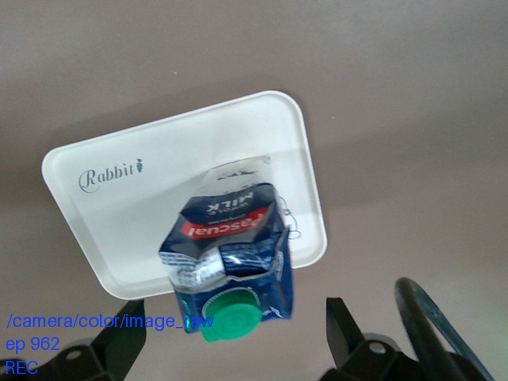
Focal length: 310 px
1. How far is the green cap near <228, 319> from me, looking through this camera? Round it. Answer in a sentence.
Seen from the camera, the green cap near <228, 319> lies at a depth of 6 inches.
